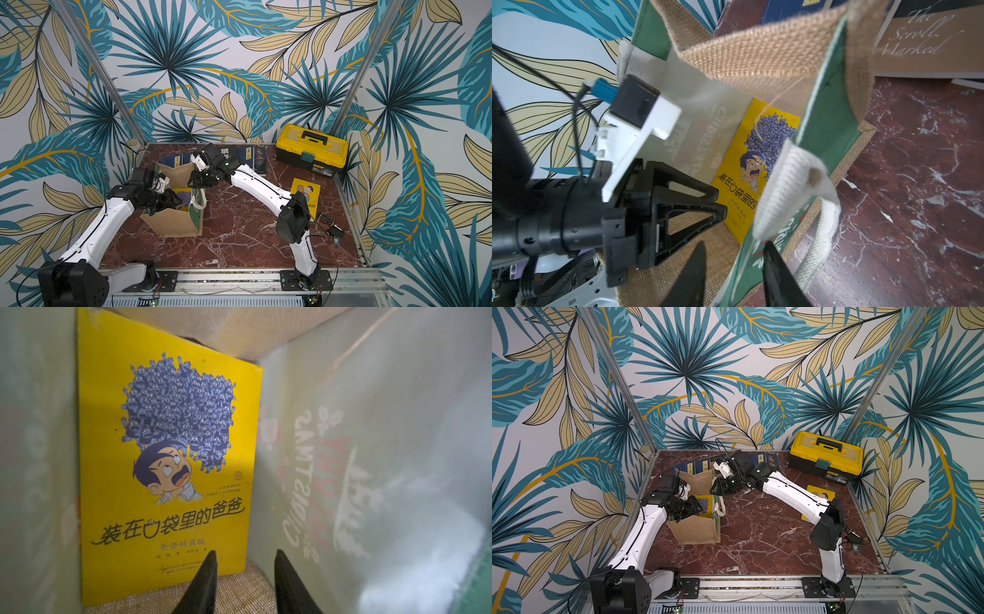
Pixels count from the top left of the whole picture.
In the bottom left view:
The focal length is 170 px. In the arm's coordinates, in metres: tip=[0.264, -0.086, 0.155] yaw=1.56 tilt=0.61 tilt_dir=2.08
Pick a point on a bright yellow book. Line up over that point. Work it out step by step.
Bright yellow book: at (164, 466)
Spot straight below the gripper: (200, 500)
Offset right in the picture ≈ -0.028 m
Offset up in the picture ≈ 0.035 m
Picture right, in the arm's axes = (cos(yaw), sin(yaw)) = (cos(1.56), sin(1.56)) = (0.011, 1.000)
Picture up, in the arm's axes = (-sin(yaw), cos(yaw)) = (-1.000, 0.011)
Move = offset right * picture right + offset up * picture up = -0.028 * (0.011, 1.000) + 0.035 * (-1.000, 0.011) = (-0.035, -0.028) m
Target = tip + move = (0.264, -0.086) + (-0.035, -0.028) = (0.229, -0.114) m
Distance to move = sqrt((-0.035)^2 + (-0.028)^2) = 0.045 m
Lined up before the move (within 0.02 m)? 0.045 >= 0.02, so no
